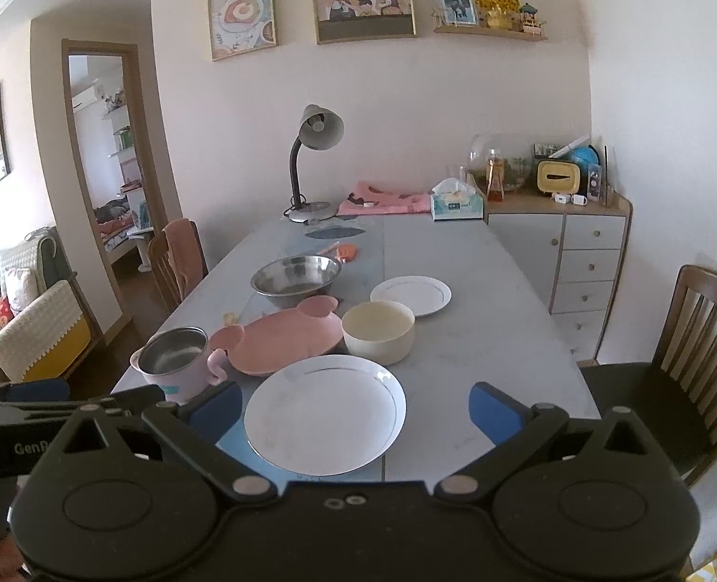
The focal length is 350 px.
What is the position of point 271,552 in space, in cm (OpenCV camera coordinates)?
(-1.3, 3.7, 3.9)

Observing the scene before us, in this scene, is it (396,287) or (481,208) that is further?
(481,208)

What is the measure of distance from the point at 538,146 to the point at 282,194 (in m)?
1.11

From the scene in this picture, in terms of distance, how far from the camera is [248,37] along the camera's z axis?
1105 mm

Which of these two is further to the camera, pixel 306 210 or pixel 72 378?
pixel 72 378

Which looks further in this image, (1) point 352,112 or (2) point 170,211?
(2) point 170,211

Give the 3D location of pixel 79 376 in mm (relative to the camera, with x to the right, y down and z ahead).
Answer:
(-1808, 536, 1700)

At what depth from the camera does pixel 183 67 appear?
117.5 cm

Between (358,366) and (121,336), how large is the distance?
2.38 metres

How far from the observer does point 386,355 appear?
1.658 ft

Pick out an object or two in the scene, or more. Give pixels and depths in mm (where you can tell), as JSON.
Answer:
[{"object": "small white plate", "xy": [412, 295], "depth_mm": 711}, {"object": "cream bowl", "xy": [379, 332]}]

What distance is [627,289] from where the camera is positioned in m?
1.09

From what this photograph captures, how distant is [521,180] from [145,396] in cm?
141.3

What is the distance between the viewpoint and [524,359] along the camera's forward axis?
49.8 centimetres

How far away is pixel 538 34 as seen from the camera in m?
0.94

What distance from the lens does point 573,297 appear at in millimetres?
1209

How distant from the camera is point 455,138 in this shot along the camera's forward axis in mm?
1288

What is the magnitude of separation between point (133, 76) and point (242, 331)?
9.932 ft
